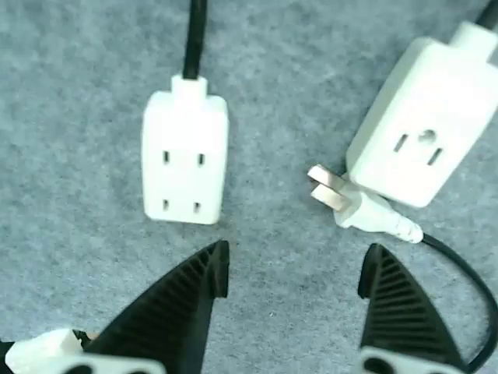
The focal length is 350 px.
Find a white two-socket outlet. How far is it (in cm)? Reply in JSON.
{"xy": [185, 156], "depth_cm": 12.7}
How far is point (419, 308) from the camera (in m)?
0.090
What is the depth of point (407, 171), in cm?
11.7
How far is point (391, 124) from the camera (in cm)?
11.1
